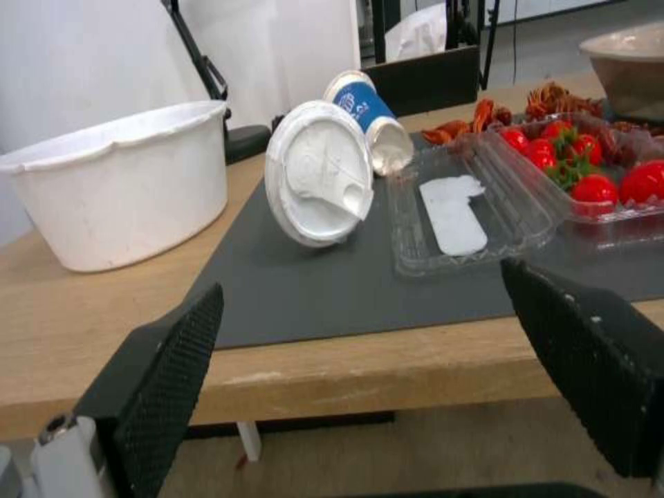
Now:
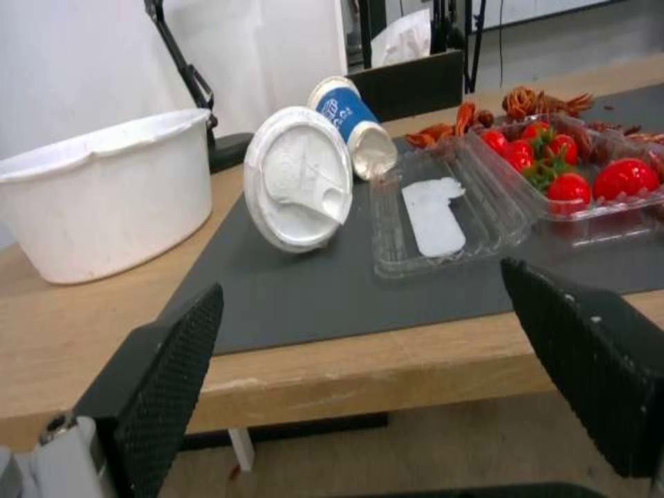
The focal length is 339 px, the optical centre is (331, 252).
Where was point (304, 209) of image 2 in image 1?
[325, 204]
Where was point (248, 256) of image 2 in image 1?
[266, 250]
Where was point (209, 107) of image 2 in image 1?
[223, 99]
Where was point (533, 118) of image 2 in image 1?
[554, 117]
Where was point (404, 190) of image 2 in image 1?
[422, 187]
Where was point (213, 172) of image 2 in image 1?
[228, 164]
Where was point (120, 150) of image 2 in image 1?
[140, 140]
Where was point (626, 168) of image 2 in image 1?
[654, 170]
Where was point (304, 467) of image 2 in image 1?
[310, 459]
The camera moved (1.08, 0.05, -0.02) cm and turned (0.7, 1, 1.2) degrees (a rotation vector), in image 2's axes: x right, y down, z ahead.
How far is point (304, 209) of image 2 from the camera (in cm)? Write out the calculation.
Same point in image 1: (325, 204)
Lens distortion: small, but non-square pixels can throw off triangulation
Depth by eye ≈ 26.9 cm
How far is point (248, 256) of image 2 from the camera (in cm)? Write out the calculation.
Same point in image 1: (266, 250)
Lens distortion: small
With the camera's turn undone = (266, 250) rotated by (-0.7, -1, -1.2) degrees = (260, 256)
Shift in x = 260 − 248 = 12 px
Pixels from centre = 260 − 331 = -71 px
Depth = (focal length × move right − pixels from centre × move ahead) ÷ shift = (339 × 1.08 − (-71) × (-0.02)) ÷ 12 = (366.12 − 1.42) ÷ 12 = 364.7 ÷ 12 = 30.4 cm
